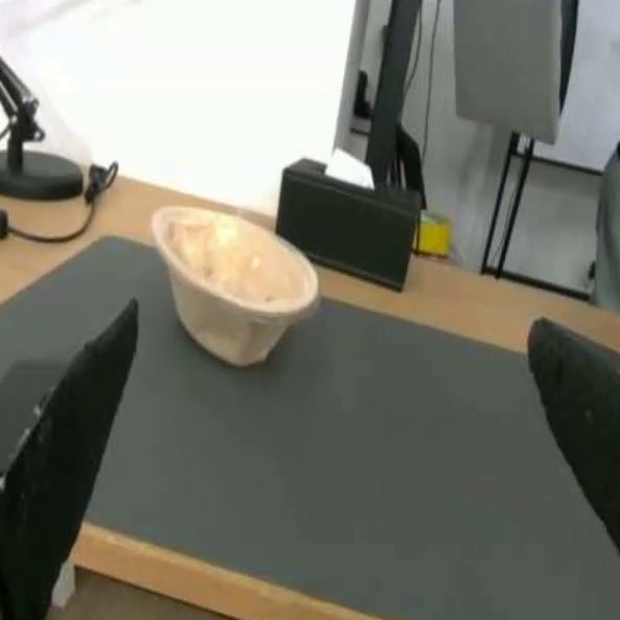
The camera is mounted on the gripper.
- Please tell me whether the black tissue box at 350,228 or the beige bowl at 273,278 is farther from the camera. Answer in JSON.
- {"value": "black tissue box"}
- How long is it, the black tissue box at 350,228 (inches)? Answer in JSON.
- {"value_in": 7.7}
